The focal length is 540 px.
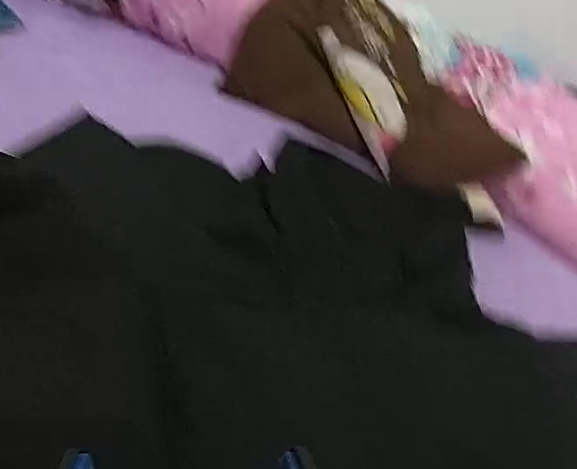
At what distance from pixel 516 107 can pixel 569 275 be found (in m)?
0.264

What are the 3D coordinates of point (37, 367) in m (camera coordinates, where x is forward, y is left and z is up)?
(0.209, 0.109, -0.056)

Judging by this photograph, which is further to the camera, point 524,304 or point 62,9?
point 62,9

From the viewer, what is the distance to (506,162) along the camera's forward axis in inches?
25.88

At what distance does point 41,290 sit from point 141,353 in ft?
0.193

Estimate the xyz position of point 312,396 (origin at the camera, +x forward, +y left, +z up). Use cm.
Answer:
(29.3, -1.5, -9.0)

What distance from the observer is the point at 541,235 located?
27.61 inches

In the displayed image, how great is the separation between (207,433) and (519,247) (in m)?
0.556

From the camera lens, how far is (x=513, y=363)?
38.2cm

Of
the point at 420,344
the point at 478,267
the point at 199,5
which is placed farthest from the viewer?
the point at 199,5

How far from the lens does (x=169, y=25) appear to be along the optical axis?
80.2 cm

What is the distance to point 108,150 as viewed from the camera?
16.24 inches

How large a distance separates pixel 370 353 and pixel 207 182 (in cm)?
19.7

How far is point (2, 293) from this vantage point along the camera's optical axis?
228mm

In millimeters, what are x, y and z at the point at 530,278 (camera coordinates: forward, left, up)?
(605, -297, -41)

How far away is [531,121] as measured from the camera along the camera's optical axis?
0.744 m

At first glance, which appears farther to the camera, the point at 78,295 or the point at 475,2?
the point at 475,2

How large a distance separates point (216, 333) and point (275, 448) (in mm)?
74

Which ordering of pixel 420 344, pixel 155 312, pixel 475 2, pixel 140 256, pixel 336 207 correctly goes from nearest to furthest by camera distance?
pixel 155 312 → pixel 140 256 → pixel 420 344 → pixel 336 207 → pixel 475 2

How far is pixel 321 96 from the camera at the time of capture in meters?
0.687

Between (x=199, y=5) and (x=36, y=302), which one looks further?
(x=199, y=5)

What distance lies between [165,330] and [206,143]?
1.104 ft

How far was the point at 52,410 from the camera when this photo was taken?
19.8 centimetres
